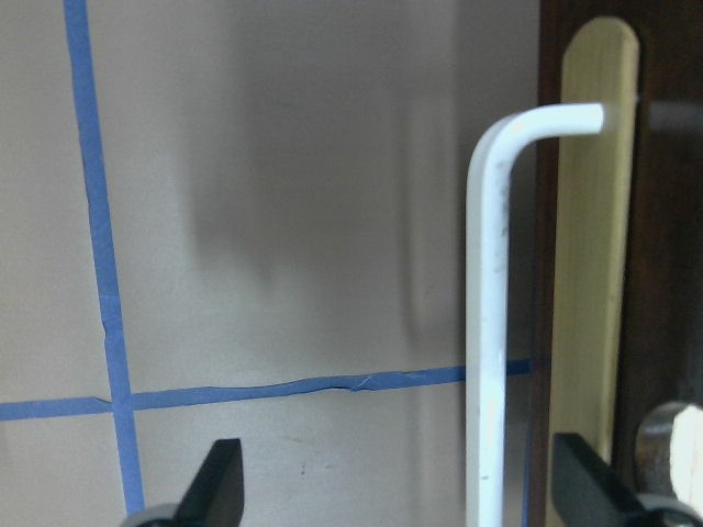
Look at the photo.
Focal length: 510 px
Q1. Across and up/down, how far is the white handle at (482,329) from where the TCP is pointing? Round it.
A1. right 2 centimetres / up 4 centimetres

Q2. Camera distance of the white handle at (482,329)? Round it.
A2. around 14 centimetres

